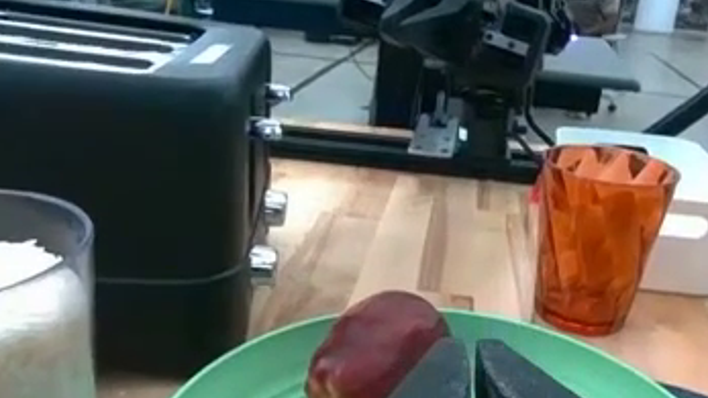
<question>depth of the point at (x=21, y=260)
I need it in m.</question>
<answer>Roughly 0.220 m.</answer>
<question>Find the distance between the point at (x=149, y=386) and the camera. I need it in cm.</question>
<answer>About 37.0 cm from the camera.</answer>
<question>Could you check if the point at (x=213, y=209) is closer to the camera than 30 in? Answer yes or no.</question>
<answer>Yes.</answer>
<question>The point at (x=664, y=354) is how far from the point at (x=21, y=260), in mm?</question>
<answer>About 377 mm.</answer>
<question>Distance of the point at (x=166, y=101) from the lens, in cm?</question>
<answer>The depth is 33.0 cm.</answer>
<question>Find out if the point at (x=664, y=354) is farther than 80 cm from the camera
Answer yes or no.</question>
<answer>No.</answer>
